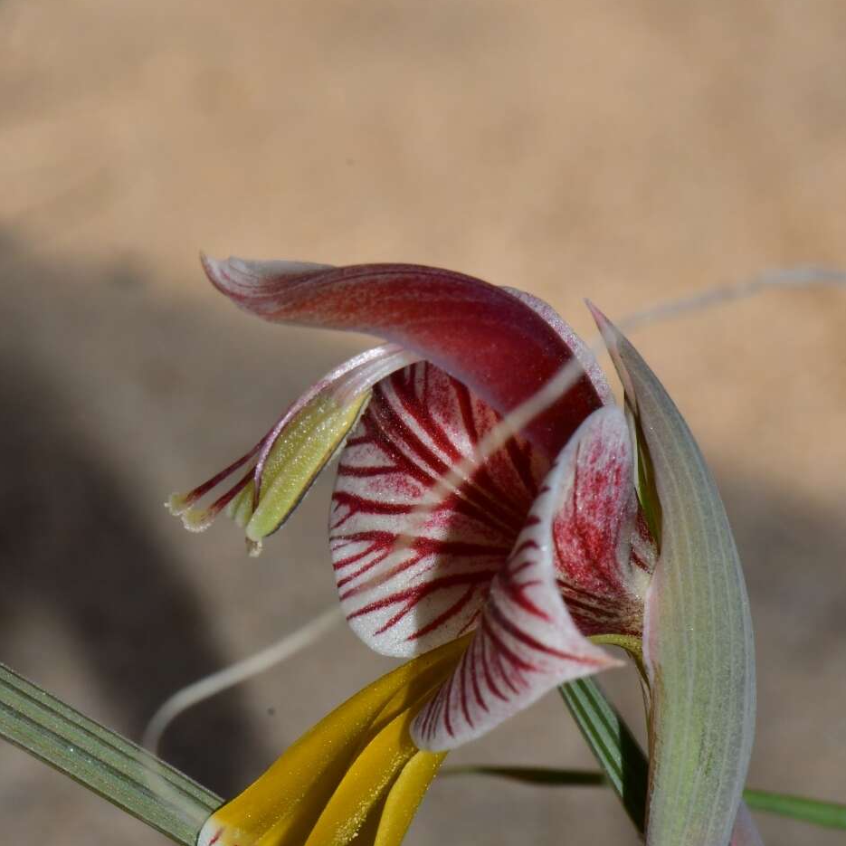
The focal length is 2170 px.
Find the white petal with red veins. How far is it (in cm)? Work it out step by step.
Location: (529, 602)
Edges: (456, 746), (621, 412)
Span in the image = √((621 - 456)² + (746 - 412)²) = 373 px
Actual span ≈ 2.2 cm
Distance from the camera = focal length · actual span / span in the image = 2170 · 2.2 / 373 = 12.8 cm
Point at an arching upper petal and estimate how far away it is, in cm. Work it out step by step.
Location: (432, 329)
Edges: (205, 259), (604, 388)
Span in the image = √((604 - 205)² + (388 - 259)²) = 419 px
Actual span ≈ 2.6 cm
Distance from the camera = focal length · actual span / span in the image = 2170 · 2.6 / 419 = 13.5 cm
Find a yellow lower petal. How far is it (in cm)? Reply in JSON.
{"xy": [313, 795], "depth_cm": 14.7}
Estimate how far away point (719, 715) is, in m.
0.134
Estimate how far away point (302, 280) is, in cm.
13.9
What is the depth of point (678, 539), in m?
0.133
